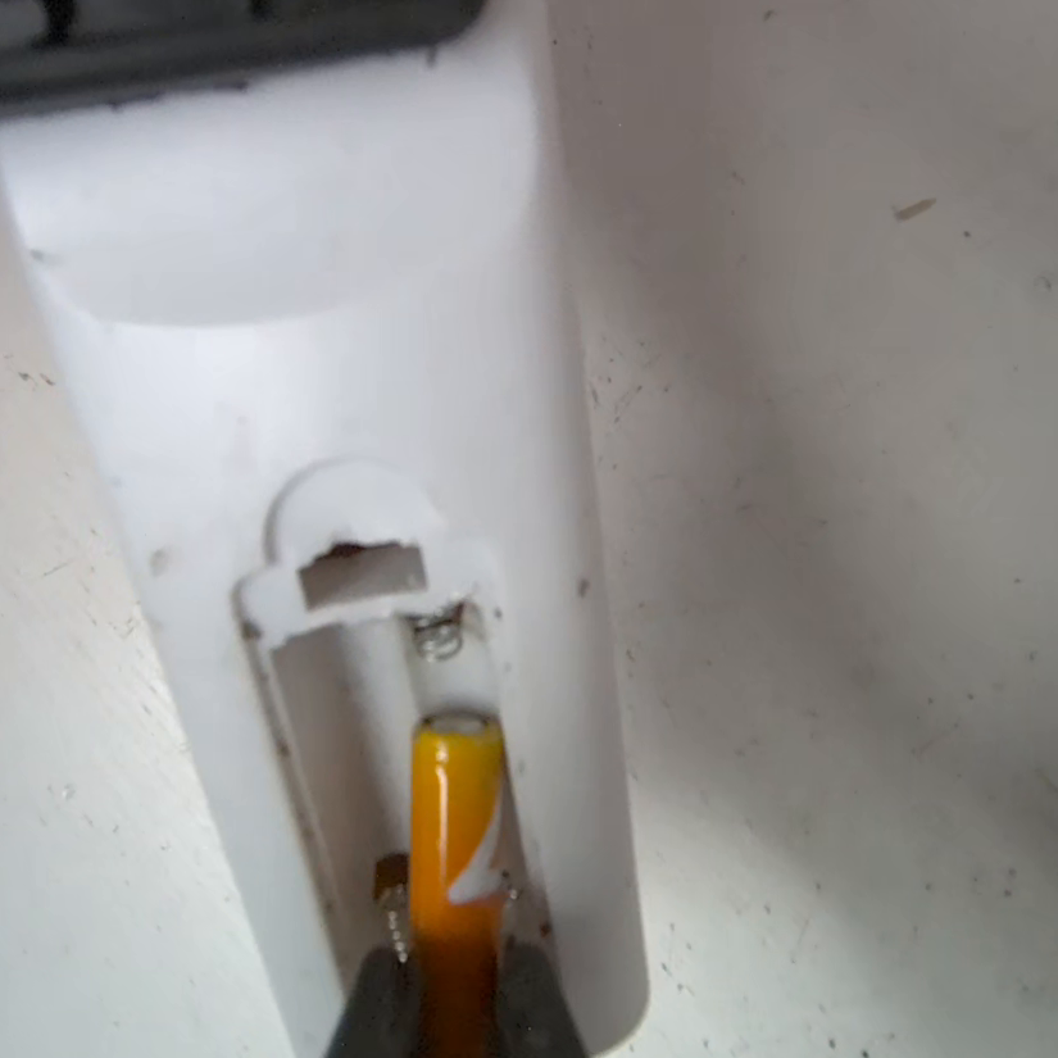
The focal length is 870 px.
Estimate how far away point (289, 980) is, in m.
0.100
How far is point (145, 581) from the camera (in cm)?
8.3
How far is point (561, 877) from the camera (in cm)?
9.5
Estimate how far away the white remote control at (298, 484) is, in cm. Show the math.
Physical size ≈ 4.4 cm
Endpoints: (117, 505), (588, 452)
Size in the image = sqrt((588 - 117)^2 + (505 - 452)^2) = 474 px
Depth = focal length * physical size / size in the image = 870 * 4.4 / 474 = 8.1 cm
